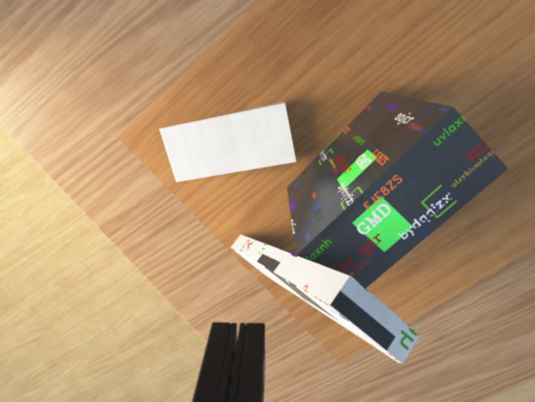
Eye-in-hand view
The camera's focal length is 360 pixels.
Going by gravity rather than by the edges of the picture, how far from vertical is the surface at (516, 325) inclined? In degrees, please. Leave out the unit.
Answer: 90
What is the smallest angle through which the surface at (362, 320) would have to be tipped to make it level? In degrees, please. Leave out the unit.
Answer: 27
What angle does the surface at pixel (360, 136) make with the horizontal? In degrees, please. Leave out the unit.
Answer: 90
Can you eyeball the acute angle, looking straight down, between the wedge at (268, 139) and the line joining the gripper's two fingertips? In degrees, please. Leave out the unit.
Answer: 12
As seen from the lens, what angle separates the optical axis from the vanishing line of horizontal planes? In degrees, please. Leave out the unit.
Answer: 69
